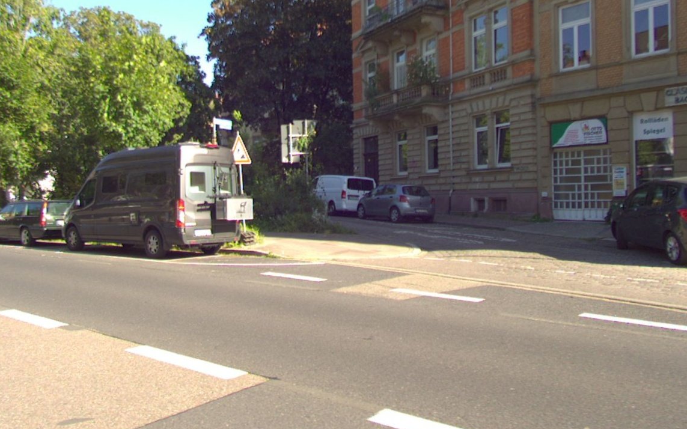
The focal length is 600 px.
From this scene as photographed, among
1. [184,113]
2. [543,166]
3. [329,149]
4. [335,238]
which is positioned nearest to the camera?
[335,238]

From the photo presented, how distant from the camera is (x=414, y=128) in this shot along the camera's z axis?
2789cm

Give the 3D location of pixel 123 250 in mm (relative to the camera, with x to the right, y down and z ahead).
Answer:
(-5671, 900, 15074)

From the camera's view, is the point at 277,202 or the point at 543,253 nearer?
the point at 543,253

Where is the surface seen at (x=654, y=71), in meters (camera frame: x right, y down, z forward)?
(9.21, -4.17, 18.51)

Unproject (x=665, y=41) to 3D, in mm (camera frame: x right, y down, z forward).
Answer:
(9525, -5010, 18457)

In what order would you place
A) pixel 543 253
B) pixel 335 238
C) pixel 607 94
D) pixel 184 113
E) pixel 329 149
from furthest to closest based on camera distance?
pixel 329 149 → pixel 184 113 → pixel 607 94 → pixel 335 238 → pixel 543 253

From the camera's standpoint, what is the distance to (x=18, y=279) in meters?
9.46

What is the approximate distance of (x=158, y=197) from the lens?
45.4 feet

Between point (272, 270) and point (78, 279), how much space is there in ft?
10.8

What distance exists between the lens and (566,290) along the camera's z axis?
897 cm

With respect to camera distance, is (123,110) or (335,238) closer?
(335,238)

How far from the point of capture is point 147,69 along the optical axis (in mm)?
20021

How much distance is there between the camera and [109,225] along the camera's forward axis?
50.0 feet

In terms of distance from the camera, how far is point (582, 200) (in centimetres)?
2069

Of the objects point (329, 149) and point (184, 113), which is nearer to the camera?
point (184, 113)

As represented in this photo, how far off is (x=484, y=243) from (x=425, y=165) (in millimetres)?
13275

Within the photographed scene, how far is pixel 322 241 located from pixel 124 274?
6.29m

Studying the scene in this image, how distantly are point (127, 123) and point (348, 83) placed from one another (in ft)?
72.2

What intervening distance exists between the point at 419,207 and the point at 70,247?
12.4 meters

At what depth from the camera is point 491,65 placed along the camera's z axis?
23.2m

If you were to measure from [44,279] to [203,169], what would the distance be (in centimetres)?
684

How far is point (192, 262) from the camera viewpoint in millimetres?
12324
